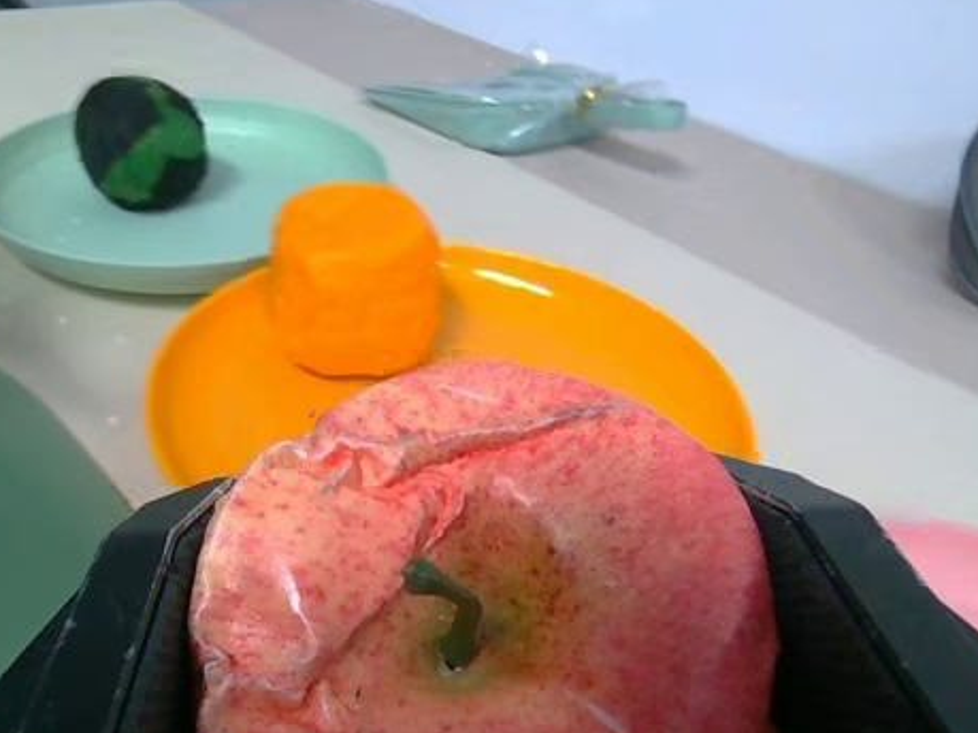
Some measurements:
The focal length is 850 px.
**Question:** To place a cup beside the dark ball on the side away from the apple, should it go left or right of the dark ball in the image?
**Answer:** left

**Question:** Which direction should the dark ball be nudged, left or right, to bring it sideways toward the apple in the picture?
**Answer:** right

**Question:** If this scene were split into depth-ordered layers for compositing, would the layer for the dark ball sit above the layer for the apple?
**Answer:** no

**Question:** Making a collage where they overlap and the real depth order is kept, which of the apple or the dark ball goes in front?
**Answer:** the apple

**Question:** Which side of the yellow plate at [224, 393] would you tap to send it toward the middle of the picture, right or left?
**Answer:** left

